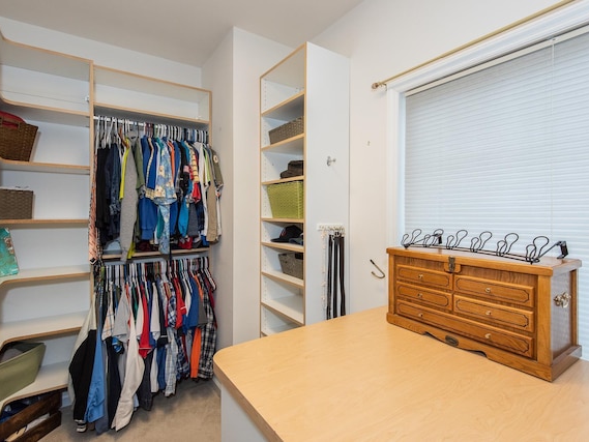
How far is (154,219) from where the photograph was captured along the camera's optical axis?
6.81ft

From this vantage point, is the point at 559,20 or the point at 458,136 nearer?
the point at 559,20

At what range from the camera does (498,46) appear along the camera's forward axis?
1.27m

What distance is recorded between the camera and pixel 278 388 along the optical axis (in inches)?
33.4

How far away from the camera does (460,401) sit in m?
0.82

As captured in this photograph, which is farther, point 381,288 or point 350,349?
point 381,288

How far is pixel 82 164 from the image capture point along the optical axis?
2.24 metres

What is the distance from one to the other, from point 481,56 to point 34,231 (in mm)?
2925

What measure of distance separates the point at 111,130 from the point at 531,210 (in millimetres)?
2528

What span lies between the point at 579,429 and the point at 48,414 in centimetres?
268

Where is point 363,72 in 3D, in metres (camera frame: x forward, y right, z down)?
(1.86, 0.42, -0.91)

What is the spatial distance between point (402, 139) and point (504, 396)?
1.27m

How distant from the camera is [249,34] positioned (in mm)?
2222

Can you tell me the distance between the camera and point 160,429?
6.26 ft

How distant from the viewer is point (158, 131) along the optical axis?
2.33 metres

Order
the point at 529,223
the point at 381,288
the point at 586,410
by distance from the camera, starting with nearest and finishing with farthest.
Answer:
the point at 586,410
the point at 529,223
the point at 381,288

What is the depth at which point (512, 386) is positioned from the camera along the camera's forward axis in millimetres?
886

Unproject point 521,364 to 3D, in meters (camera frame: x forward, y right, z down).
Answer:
(0.96, 0.70, 0.44)

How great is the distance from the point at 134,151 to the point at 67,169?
491mm

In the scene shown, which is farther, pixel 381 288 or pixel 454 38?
pixel 381 288

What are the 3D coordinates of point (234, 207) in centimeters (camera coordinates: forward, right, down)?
(217, -45, -10)

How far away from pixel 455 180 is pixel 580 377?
2.86 feet

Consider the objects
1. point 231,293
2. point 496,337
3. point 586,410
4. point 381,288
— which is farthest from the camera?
point 231,293
